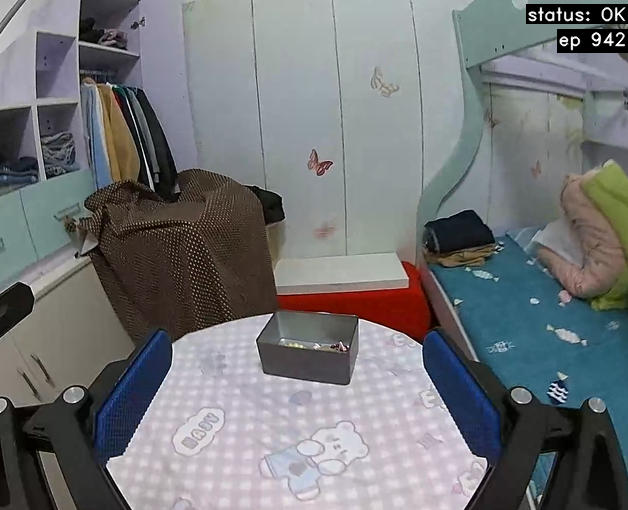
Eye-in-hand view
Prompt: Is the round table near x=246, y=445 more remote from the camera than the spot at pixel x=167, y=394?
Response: no

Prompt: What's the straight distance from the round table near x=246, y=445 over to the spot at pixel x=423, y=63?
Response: about 1601 millimetres

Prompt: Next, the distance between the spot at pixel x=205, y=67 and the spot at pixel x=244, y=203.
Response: about 815 millimetres

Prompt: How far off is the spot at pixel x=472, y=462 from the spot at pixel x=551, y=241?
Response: about 1271 millimetres

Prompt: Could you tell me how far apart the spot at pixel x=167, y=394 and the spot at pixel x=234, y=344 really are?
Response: about 162 millimetres

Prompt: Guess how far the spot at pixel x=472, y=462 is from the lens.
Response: about 283 millimetres

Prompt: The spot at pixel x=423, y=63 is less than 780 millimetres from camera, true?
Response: no

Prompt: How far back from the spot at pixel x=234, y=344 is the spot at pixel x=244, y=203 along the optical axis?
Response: about 590 millimetres

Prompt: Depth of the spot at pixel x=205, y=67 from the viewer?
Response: about 1301 millimetres

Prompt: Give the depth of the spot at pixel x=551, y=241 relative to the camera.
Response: about 1133 millimetres

